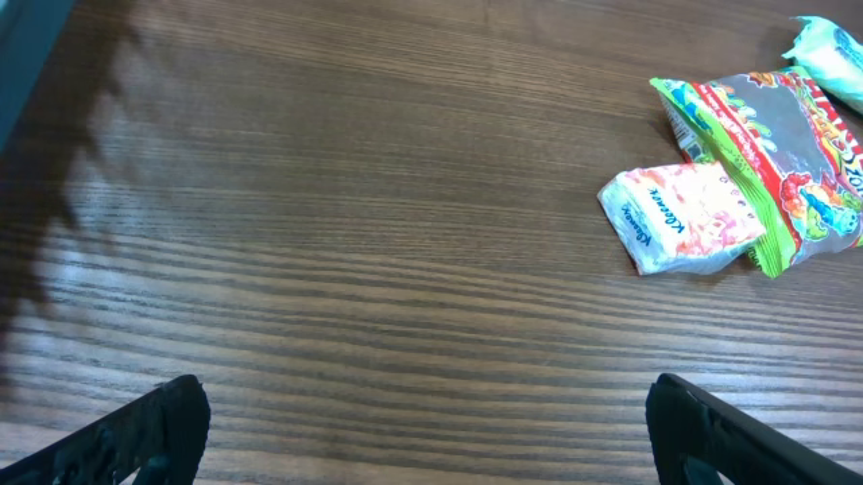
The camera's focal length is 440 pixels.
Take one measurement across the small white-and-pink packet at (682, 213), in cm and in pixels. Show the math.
True size ≈ 7.3 cm
Edges: (625, 247), (734, 184)
Size in the image = √((734 - 625)² + (247 - 184)²) = 126 px
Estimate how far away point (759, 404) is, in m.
0.227
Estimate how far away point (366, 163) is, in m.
0.237
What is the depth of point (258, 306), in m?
0.195
